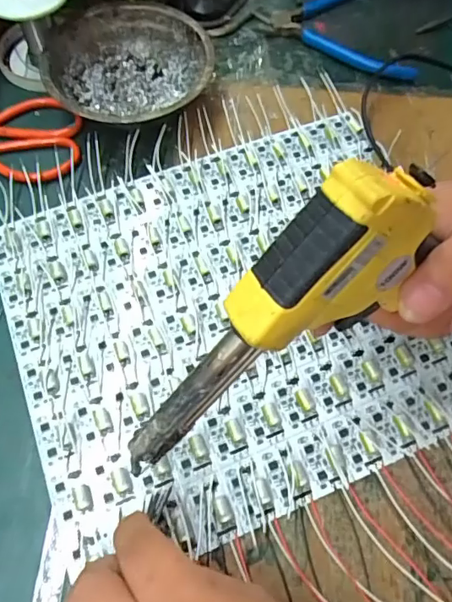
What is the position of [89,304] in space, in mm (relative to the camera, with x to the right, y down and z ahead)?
(-89, 2, 323)

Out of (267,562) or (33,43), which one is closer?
(267,562)

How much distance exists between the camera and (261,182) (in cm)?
36.2

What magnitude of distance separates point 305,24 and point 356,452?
1.185ft

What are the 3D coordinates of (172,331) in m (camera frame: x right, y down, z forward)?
(-0.034, 0.019, 0.316)

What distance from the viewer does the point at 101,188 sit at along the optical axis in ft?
1.18

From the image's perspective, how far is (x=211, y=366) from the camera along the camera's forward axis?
22.1 centimetres

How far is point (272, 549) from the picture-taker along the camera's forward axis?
26.7 cm

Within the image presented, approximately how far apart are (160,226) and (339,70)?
21.6 cm

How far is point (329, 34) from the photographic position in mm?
433

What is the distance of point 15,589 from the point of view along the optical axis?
0.26 m

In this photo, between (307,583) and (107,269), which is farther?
(107,269)

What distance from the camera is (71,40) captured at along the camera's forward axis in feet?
1.28

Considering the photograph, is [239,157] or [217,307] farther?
[239,157]

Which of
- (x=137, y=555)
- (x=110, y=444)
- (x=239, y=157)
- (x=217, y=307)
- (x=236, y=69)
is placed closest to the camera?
(x=137, y=555)

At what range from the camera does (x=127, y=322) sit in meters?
0.32

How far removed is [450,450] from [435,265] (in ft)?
0.42

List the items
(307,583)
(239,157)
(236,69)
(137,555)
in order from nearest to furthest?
(137,555) < (307,583) < (239,157) < (236,69)

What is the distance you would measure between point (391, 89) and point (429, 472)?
304mm

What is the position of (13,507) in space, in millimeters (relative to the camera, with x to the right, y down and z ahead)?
(-116, 113, 277)

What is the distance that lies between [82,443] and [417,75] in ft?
1.26

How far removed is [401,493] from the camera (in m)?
0.28

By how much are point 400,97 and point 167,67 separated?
0.20 meters
